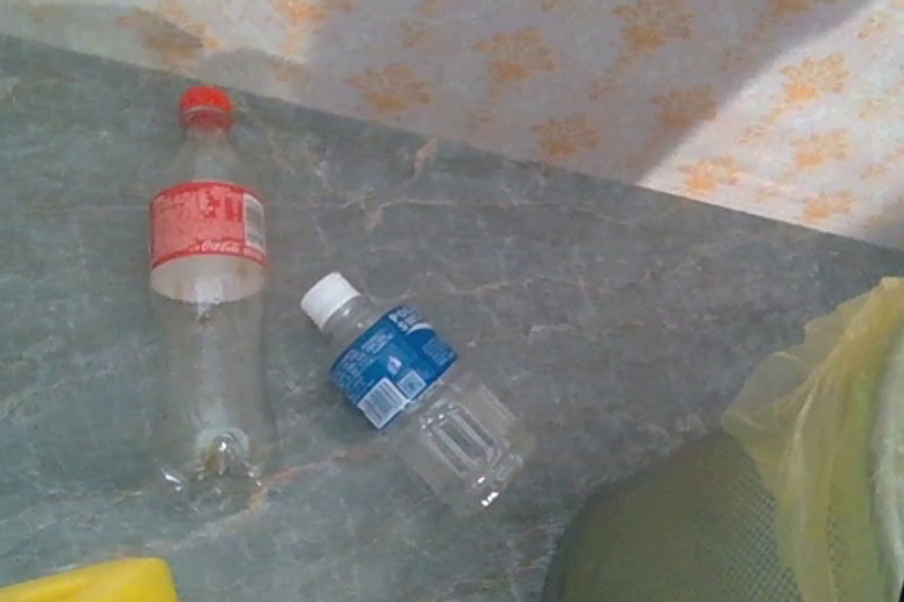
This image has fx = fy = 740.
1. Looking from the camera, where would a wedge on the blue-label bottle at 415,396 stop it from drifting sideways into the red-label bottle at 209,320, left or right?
left
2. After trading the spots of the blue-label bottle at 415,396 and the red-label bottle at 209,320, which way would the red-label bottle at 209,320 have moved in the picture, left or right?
right
